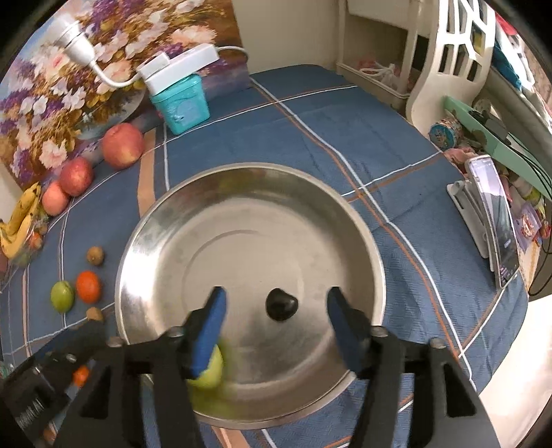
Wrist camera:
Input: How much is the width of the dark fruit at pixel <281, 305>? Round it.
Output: 1 inch
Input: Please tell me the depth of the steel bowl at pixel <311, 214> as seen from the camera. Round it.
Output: 8 inches
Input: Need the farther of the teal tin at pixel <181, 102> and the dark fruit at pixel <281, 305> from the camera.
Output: the teal tin
